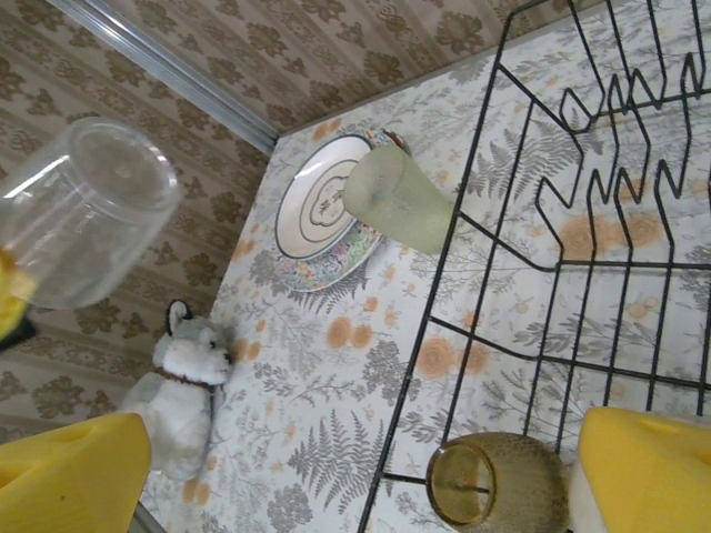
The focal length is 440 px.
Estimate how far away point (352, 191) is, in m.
0.432
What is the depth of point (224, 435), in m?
0.610
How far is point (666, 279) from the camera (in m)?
0.316
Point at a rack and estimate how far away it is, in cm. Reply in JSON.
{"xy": [638, 94], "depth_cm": 39.1}
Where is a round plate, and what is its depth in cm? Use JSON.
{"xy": [312, 217], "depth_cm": 64.3}
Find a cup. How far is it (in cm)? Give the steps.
Pixel: (389, 193)
Endpoints: (383, 232), (420, 169)
Span in the image = √((420 - 383)² + (232 - 169)²) = 73 px
Real span ≈ 7.0 cm
Depth = focal length × real span / span in the image = 440 × 7.0 / 73 = 42.2 cm
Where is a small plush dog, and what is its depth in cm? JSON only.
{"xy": [176, 396], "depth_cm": 60.6}
